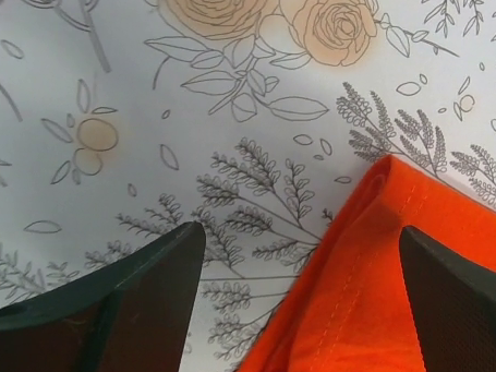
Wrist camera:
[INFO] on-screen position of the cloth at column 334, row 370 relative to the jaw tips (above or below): below
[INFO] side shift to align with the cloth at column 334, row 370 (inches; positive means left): -0.6
